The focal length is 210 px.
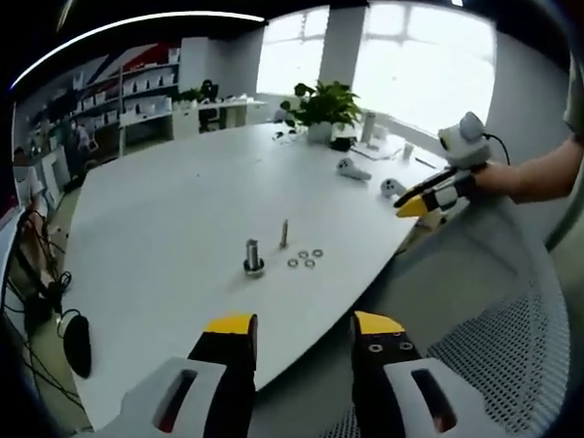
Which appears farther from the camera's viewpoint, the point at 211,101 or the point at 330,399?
the point at 211,101

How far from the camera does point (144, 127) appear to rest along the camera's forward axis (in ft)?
12.504

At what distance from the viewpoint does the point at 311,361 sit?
0.765ft

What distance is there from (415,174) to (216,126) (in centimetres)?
426.8

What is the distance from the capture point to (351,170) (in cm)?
70.7

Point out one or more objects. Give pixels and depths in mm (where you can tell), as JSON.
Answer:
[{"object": "thinner bolt", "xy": [283, 233]}, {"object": "white table", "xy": [161, 220], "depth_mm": 435}, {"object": "short thick threaded stud", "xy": [253, 258], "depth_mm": 320}]

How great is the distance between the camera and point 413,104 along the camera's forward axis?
195.4 centimetres

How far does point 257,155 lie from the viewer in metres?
0.827

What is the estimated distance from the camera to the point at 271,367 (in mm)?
218

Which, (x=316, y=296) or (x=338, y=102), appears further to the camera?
(x=338, y=102)

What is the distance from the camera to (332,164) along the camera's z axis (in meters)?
0.824

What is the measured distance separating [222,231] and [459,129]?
0.472m

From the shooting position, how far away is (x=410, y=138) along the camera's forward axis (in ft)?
6.921

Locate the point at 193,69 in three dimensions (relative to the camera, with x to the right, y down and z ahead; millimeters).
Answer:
(-2759, -4091, 4067)

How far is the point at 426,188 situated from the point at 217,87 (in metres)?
4.553

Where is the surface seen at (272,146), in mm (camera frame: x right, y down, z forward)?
(-97, -345, 939)

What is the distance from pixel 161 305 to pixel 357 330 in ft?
1.041

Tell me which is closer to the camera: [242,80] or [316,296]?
[316,296]
